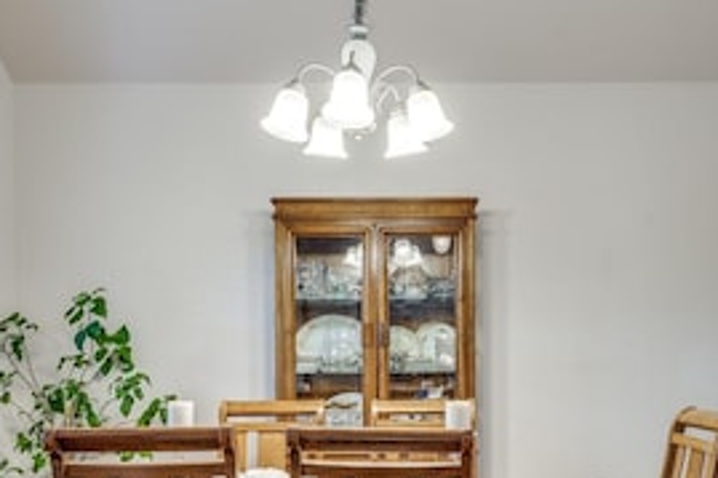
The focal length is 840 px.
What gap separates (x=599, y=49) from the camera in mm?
4210

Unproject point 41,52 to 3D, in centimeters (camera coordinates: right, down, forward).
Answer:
(-151, -86, 434)

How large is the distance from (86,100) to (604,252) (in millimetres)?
2741

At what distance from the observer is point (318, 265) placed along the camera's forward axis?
4.05 metres

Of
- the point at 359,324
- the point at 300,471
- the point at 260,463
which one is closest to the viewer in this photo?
the point at 300,471

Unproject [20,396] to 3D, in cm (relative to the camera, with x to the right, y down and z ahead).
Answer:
(-167, 80, 420)

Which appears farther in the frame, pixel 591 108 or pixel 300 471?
pixel 591 108

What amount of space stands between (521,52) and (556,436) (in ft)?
6.31

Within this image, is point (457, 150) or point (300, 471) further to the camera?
point (457, 150)

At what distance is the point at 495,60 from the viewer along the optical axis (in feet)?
14.1

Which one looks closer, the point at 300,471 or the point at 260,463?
the point at 300,471

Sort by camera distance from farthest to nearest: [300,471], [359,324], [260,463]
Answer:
[359,324], [260,463], [300,471]

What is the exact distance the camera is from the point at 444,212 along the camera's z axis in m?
3.96

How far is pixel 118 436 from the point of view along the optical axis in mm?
1659

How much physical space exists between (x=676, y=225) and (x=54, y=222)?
3.17 metres

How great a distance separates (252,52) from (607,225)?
197 cm

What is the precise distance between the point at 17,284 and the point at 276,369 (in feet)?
4.68

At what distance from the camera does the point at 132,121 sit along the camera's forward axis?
4491mm

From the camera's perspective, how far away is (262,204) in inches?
173

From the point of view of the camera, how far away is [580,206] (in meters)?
4.31

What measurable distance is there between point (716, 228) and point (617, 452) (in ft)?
4.14

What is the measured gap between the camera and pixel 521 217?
431cm

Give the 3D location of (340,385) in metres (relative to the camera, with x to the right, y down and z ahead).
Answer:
(-0.08, 0.71, 3.97)
